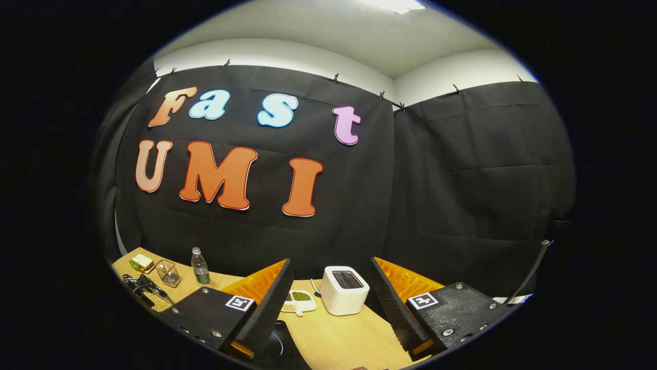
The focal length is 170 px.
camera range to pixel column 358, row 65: 1.24 m
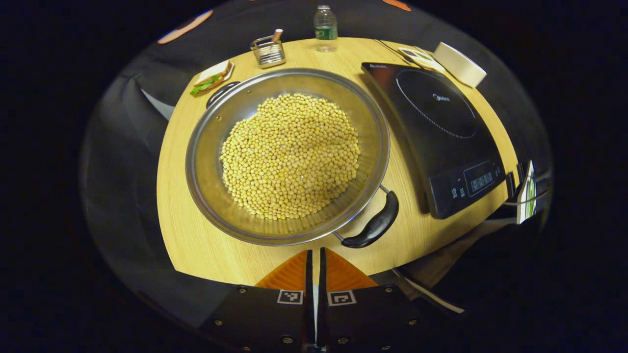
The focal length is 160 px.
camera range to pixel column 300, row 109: 0.21 m
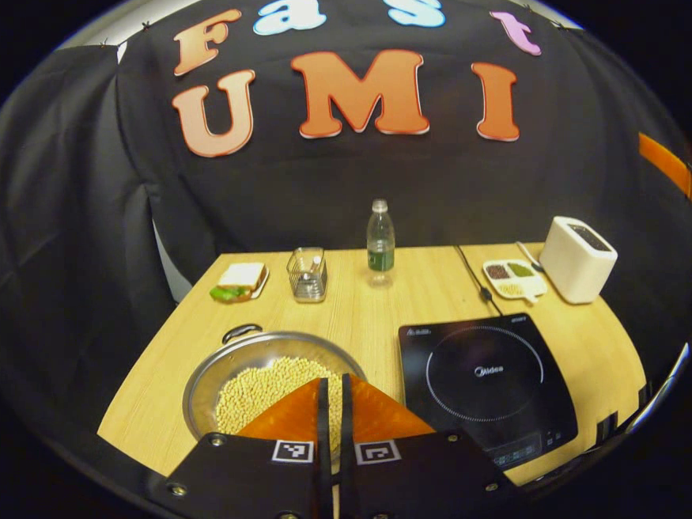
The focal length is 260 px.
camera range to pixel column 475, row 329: 0.36 m
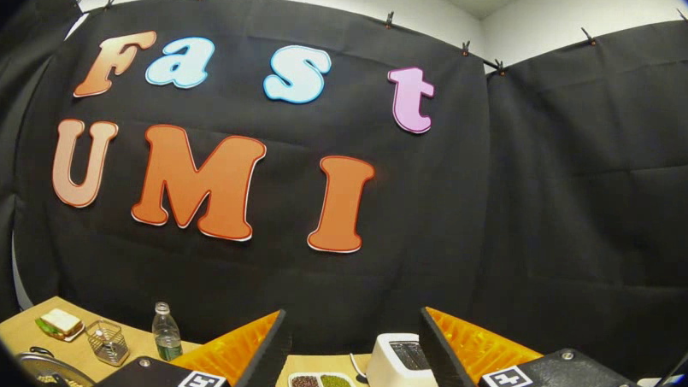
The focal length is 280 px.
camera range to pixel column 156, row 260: 0.56 m
